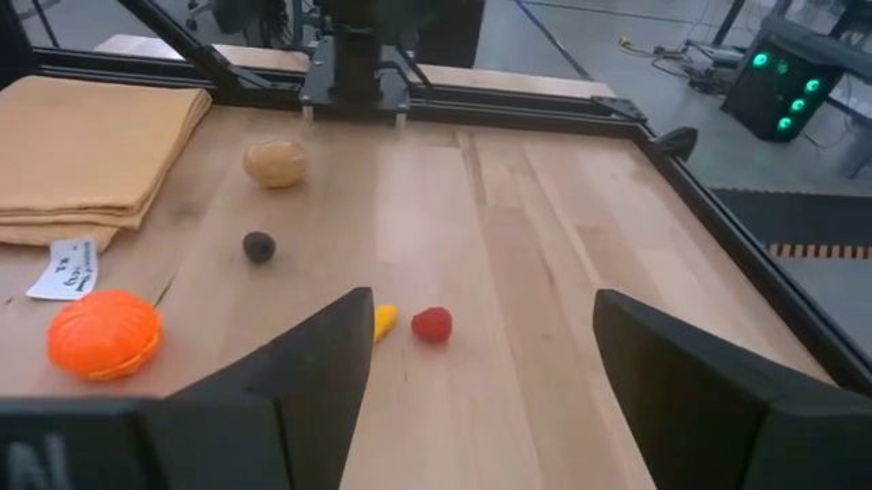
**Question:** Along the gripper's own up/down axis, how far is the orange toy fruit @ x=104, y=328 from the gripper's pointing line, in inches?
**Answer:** 2.9 inches down.

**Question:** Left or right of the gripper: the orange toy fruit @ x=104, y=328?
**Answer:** Left!

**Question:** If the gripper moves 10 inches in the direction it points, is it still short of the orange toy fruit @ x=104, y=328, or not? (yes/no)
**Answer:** no

